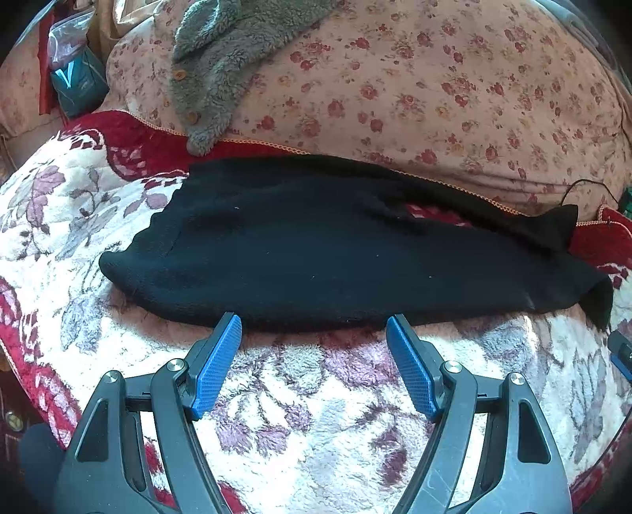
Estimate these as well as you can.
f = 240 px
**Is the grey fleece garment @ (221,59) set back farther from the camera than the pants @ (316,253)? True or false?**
True

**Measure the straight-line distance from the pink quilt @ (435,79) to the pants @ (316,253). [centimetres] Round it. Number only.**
36

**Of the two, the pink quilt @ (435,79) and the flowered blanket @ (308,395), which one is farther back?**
pink quilt

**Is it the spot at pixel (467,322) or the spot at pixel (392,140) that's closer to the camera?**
spot at pixel (467,322)

